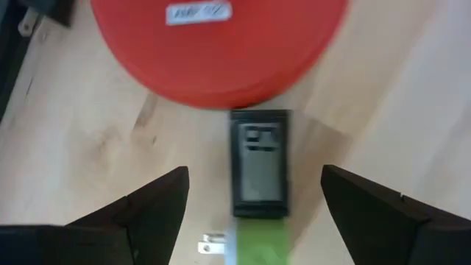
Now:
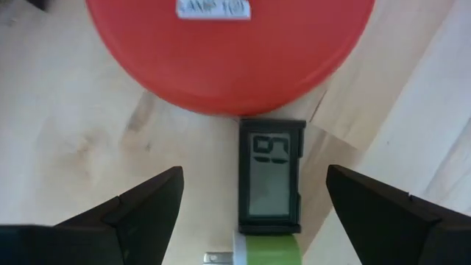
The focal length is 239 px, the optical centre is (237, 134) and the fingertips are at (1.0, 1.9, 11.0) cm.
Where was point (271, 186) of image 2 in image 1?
[262, 173]
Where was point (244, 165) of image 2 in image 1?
[236, 154]
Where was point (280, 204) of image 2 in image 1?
[270, 189]
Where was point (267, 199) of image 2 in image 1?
[259, 185]
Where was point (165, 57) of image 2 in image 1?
[159, 59]
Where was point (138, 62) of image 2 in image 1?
[138, 65]
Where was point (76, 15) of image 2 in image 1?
[91, 28]
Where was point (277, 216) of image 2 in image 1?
[269, 200]
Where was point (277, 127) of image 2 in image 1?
[265, 117]
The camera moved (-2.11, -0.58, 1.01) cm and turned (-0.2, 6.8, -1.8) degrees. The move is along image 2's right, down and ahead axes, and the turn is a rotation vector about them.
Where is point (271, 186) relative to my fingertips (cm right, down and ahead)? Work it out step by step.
Same point in image 1: (262, 173)
Lens distortion: small
Without the rotation = (262, 173) rotated by (0.2, -6.8, 1.8) degrees = (232, 172)
Shift in x = 232 − 271 = -39 px
Pixels from centre = 232 − 237 = -5 px
Depth = (focal length × move right − pixels from centre × move ahead) ÷ shift = (239 × (-2.11) − (-5) × 1.01) ÷ (-39) = (-504.29 − (-5.05)) ÷ (-39) = -499.24 ÷ (-39) = 12.8 cm
Right of the camera = (x − centre x) × depth ÷ focal length = (271 − 237) × 12.8 ÷ 239 = 1.8 cm
Down from the camera = (y − centre y) × depth ÷ focal length = (186 − 134) × 12.8 ÷ 239 = 2.8 cm
Offset = (right, down, depth) − fingertips = (1.8, 2.8, 12.8) − (1.0, 1.9, 11.0) = (0.8, 0.9, 1.8) cm
Would closing now pinch that exact spot? maybe
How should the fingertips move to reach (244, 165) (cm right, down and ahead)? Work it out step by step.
Same point in image 1: (236, 154)
Lens distortion: small
Without the rotation = (236, 154) rotated by (0.2, -6.8, 1.8) degrees = (207, 153)
Shift in x = 207 − 244 = -37 px
Pixels from centre = 207 − 237 = -30 px
Depth = (focal length × move right − pixels from centre × move ahead) ÷ shift = (239 × (-2.11) − (-30) × 1.01) ÷ (-37) = (-504.29 − (-30.3)) ÷ (-37) = -473.99 ÷ (-37) = 12.8 cm
Right of the camera = (x − centre x) × depth ÷ focal length = (244 − 237) × 12.8 ÷ 239 = 0.4 cm
Down from the camera = (y − centre y) × depth ÷ focal length = (165 − 134) × 12.8 ÷ 239 = 1.7 cm
Offset = (right, down, depth) − fingertips = (0.4, 1.7, 12.8) − (1.0, 1.9, 11.0) = (-0.6, -0.2, 1.8) cm
Would closing now pinch that exact spot? no
